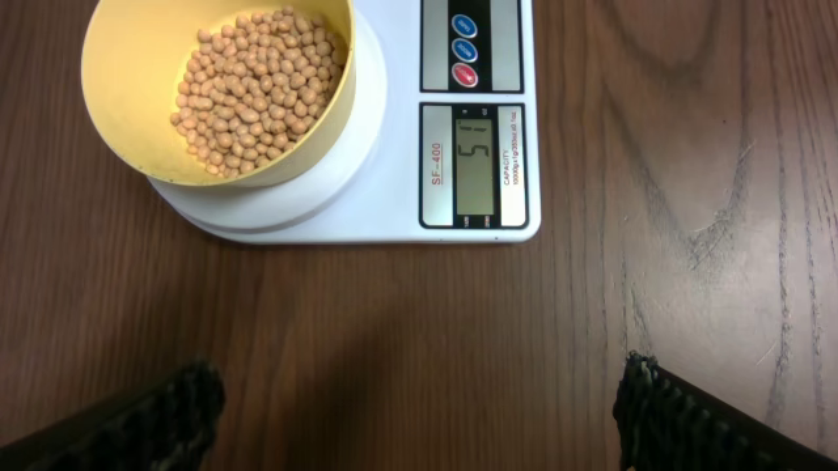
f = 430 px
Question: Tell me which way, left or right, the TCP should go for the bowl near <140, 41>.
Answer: left

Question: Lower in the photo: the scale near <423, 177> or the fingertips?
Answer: the fingertips

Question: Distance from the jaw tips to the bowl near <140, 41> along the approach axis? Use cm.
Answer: 14.4

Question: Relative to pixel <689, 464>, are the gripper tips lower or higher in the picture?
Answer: higher

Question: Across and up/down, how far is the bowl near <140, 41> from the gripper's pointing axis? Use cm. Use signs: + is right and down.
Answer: (-13.0, -6.8)

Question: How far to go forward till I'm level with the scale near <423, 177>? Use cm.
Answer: 13.6

